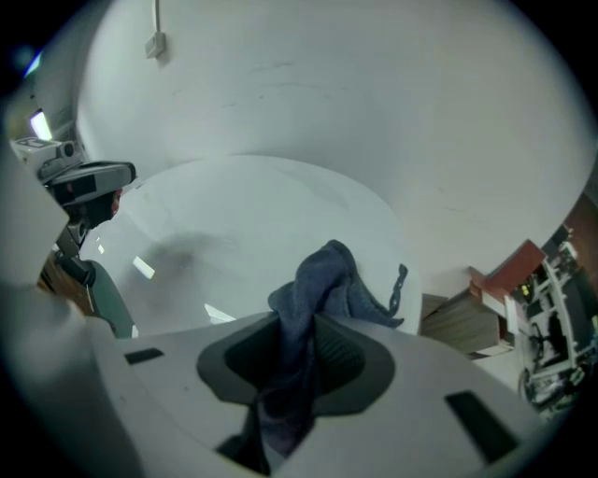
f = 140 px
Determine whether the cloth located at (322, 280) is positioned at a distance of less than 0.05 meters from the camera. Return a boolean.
false
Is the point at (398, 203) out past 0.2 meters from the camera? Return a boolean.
true
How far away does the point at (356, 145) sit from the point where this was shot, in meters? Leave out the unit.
0.336
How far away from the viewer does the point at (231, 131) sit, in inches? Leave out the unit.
15.2
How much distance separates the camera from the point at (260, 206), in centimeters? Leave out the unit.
22.8
